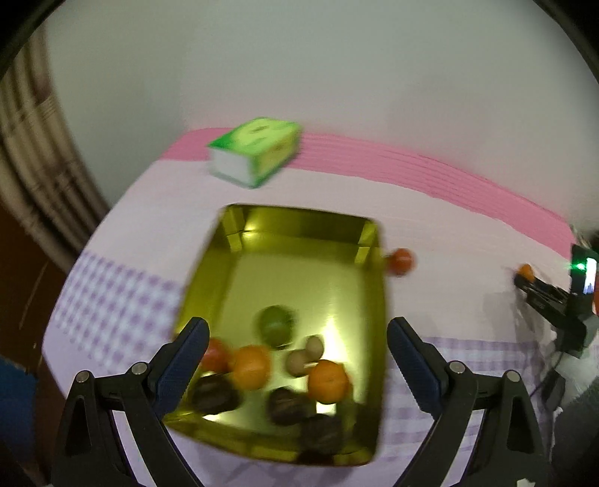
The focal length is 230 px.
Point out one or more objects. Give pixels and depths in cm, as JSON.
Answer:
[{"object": "red tomato", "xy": [401, 261], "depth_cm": 23.8}, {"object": "green tissue box", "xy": [255, 156], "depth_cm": 29.6}, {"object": "gold tin", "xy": [300, 225], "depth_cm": 26.1}]

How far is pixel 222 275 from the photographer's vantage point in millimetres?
245

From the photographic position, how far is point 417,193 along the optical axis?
1.125 ft

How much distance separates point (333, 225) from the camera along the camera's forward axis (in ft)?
0.832

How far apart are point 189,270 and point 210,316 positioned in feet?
0.219

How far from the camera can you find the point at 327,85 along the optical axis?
1.178 feet

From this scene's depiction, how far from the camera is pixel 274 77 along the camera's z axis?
0.362 meters

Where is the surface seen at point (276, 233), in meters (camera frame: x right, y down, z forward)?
(-0.026, -0.025, 0.279)

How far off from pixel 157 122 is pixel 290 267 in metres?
0.579

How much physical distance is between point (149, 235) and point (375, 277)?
0.303 metres

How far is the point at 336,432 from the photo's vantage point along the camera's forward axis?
0.139 m

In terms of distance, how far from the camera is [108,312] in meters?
0.212

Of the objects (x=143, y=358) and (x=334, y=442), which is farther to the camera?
(x=143, y=358)

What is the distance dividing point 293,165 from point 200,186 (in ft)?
0.531

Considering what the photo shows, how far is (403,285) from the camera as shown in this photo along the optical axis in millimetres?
244

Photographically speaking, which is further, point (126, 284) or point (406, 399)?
point (126, 284)

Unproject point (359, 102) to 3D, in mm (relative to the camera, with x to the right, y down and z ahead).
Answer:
(123, -301, 373)

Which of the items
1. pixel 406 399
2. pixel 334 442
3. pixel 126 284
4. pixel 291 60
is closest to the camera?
pixel 334 442
